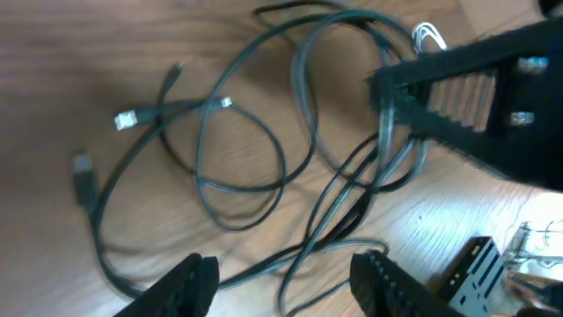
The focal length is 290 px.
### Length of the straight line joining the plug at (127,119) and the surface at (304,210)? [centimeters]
20.0 centimeters

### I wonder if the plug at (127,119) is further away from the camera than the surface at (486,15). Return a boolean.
false

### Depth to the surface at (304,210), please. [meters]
0.325 meters

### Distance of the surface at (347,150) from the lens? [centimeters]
37.7 centimeters

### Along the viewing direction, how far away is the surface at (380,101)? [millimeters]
136 millimeters

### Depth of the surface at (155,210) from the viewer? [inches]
9.7 inches

